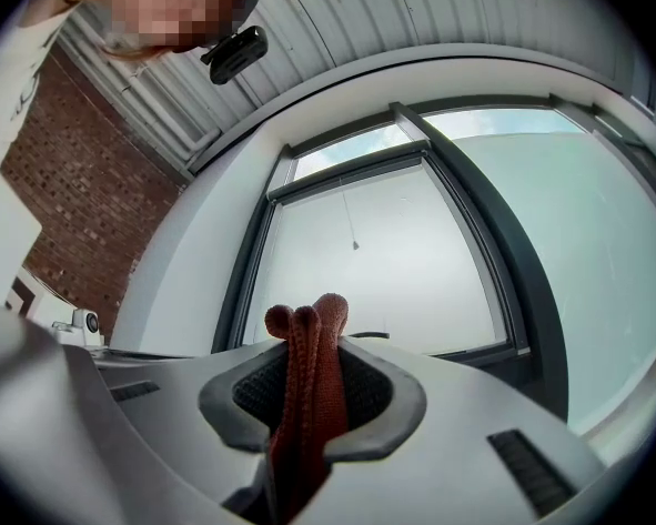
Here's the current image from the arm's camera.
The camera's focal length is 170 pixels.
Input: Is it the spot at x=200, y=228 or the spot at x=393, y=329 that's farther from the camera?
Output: the spot at x=200, y=228
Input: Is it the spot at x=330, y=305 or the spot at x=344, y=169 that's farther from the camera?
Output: the spot at x=344, y=169
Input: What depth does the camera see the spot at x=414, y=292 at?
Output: 46.1 centimeters
